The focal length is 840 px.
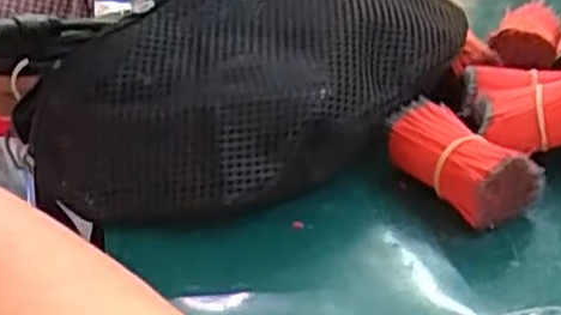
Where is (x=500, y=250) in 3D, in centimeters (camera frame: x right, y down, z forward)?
(9.4, 4.0, 35.9)

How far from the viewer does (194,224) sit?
1.224 ft

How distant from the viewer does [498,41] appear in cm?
47.1

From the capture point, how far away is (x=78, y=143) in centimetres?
39.9

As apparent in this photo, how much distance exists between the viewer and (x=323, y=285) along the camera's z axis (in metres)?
0.345

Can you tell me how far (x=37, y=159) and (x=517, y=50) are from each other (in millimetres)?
263

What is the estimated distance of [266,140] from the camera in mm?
374

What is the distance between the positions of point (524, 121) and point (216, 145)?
0.477 ft

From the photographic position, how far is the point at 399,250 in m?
0.356

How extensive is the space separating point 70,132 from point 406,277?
0.170 metres

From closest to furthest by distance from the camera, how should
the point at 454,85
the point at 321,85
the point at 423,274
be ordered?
the point at 423,274 → the point at 321,85 → the point at 454,85

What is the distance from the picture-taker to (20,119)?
1.376 feet

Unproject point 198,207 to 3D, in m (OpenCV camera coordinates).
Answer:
(-0.037, 0.022, 0.370)

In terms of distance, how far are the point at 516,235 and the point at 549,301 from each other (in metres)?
0.043

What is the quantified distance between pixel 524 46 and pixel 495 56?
1.6 cm

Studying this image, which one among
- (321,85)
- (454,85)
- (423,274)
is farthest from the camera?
(454,85)

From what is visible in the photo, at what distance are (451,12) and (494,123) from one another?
0.077 metres

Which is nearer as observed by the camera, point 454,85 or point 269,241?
point 269,241

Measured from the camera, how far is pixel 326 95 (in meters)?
0.382

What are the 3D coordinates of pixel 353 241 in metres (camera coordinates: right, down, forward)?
(0.032, 0.037, 0.368)

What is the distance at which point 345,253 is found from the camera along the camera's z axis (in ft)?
1.184

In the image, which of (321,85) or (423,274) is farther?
(321,85)
